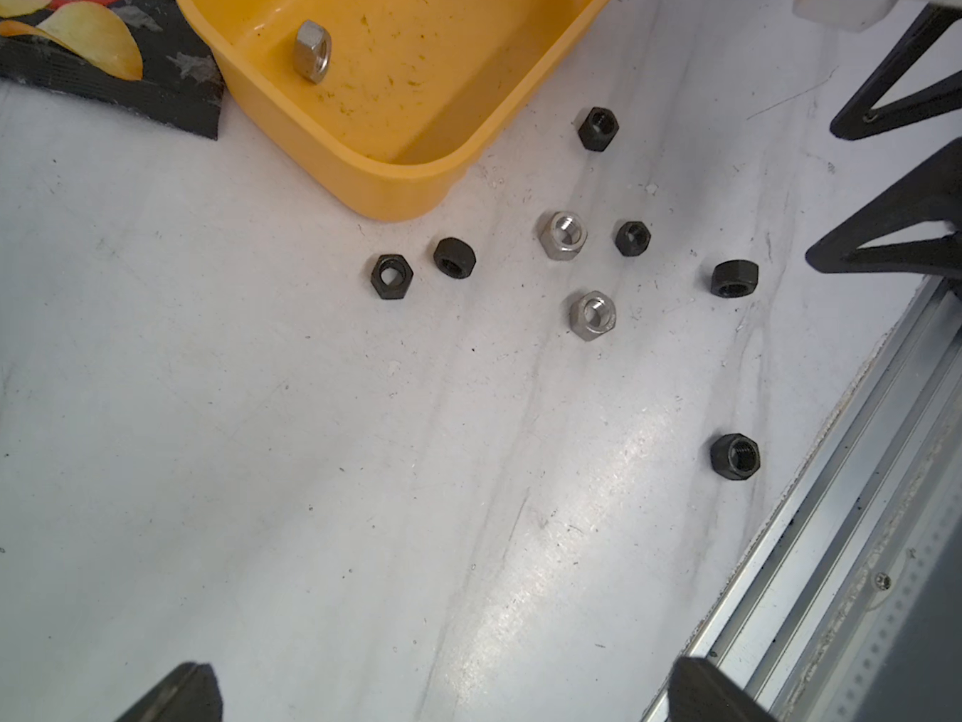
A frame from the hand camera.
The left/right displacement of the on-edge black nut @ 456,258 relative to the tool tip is 1.8cm to the right.
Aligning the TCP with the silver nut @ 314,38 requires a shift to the left.
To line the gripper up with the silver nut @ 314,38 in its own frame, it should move 5.8cm to the left and 13.5cm up.
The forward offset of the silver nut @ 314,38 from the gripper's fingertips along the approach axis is 24.4cm.
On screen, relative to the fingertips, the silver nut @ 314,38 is higher.
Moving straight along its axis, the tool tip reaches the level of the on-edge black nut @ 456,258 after 20.3cm.
